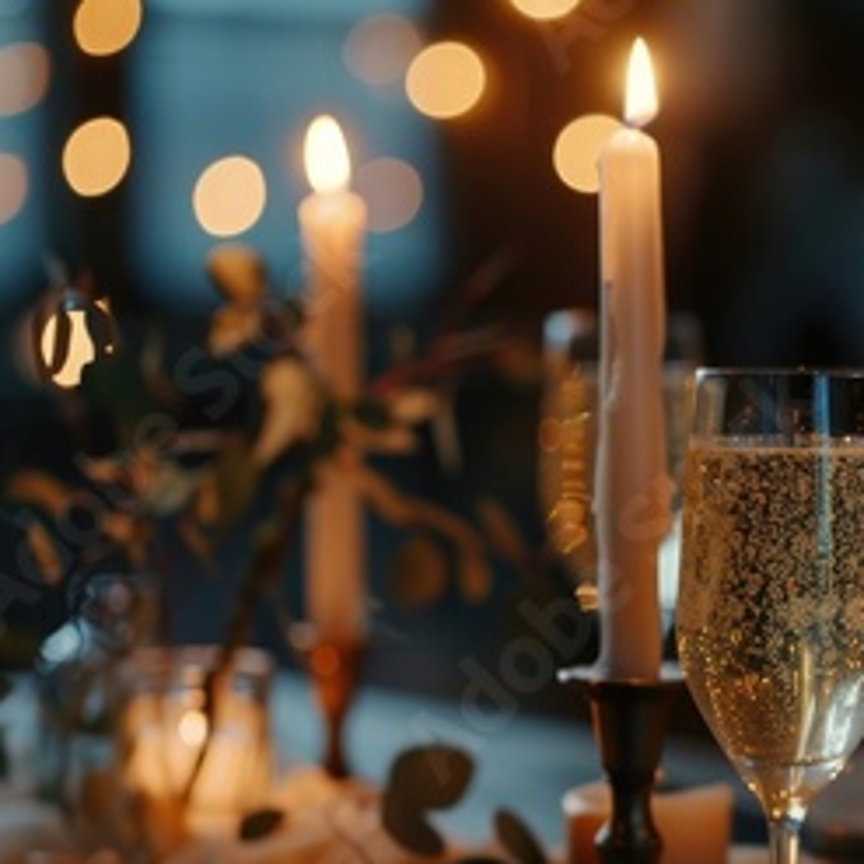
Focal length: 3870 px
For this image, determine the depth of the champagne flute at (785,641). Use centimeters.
107.5 cm
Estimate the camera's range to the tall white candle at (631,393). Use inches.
45.5 in
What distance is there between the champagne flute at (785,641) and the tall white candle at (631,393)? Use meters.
0.117 m
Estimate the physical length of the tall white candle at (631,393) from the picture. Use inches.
7.4 in
